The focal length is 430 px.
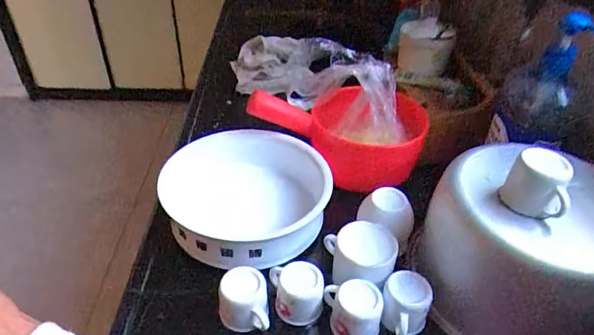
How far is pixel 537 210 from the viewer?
1.385 feet

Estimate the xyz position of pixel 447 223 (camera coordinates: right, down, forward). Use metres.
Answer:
(0.168, 0.063, 0.483)

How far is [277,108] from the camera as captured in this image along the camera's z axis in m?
0.648

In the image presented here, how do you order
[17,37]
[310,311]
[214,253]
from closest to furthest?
[310,311], [214,253], [17,37]

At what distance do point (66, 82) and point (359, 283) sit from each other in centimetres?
240.9

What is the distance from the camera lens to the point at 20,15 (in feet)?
7.087

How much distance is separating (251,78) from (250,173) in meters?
0.313

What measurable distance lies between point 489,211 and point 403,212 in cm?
10.8

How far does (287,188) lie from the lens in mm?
686

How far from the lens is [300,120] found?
0.660 meters

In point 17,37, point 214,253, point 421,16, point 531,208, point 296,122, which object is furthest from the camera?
point 17,37

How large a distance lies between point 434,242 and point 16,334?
0.399 meters

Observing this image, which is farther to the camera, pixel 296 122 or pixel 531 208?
pixel 296 122

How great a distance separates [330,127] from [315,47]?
0.401ft

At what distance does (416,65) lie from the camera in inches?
32.29

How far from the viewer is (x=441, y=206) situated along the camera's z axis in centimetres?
49.6

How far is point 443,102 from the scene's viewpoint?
76.0 centimetres

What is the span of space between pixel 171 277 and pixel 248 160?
0.217 m

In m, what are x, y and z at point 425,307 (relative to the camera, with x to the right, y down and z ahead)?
(0.136, 0.147, 0.455)

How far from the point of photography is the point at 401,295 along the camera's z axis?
45.0 centimetres

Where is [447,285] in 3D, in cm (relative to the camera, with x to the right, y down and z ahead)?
(16.1, 12.5, 46.1)

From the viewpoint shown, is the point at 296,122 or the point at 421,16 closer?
the point at 296,122

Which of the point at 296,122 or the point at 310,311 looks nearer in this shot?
the point at 310,311
